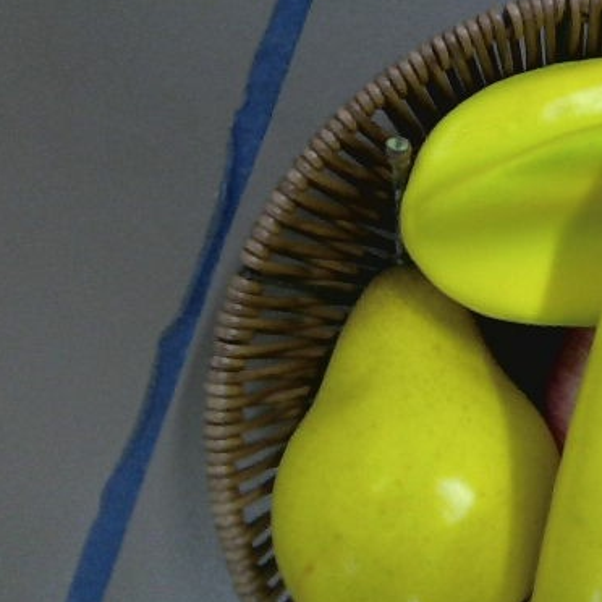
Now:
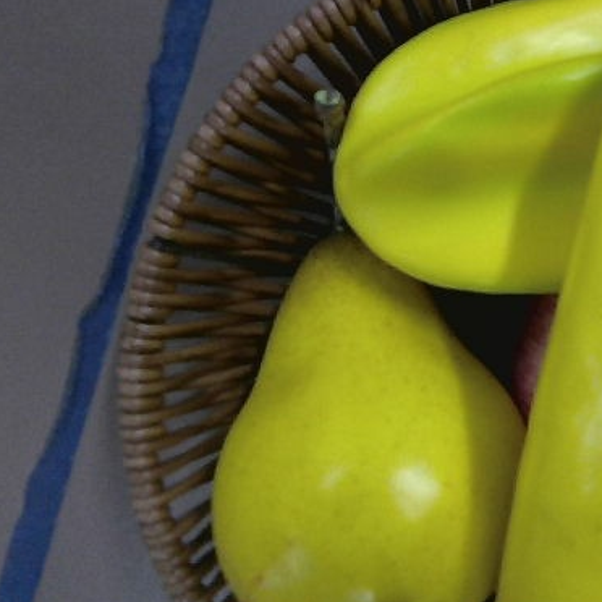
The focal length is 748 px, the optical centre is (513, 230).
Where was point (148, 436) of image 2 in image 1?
[227, 446]
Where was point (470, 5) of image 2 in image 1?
[524, 66]
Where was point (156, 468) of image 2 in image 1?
[233, 476]
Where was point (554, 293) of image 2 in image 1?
[591, 326]
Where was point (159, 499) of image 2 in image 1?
[235, 504]
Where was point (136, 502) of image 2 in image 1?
[215, 506]
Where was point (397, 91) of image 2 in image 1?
[462, 143]
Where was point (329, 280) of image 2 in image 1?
[387, 307]
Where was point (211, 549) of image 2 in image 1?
[275, 552]
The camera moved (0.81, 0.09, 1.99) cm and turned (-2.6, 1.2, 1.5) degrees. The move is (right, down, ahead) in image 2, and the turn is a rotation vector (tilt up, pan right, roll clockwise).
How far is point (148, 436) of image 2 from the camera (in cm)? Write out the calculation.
In image 1: (227, 446)
Lens distortion: small
With the camera's turn undone = (227, 446) rotated by (2.6, -1.2, -1.5) degrees = (218, 419)
Parallax in x = 218 - 148 = 70 px
Pixels from centre = 218 - 513 = -295 px
Depth = (focal length · move right - pixels from centre · move ahead) / parallax = (748 · 0.81 - (-295) · 1.99) / 70 = (605.88 - (-587.05)) / 70 = 1192.93 / 70 = 17.0 cm
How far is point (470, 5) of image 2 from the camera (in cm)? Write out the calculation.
In image 1: (524, 66)
Lens distortion: small
With the camera's turn undone = (524, 66) rotated by (2.6, -1.2, -1.5) degrees = (504, 30)
Parallax in x = 504 - 470 = 34 px
Pixels from centre = 504 - 513 = -9 px
Depth = (focal length · move right - pixels from centre · move ahead) / parallax = (748 · 0.81 - (-9) · 1.99) / 34 = (605.88 - (-17.91)) / 34 = 623.79 / 34 = 18.3 cm
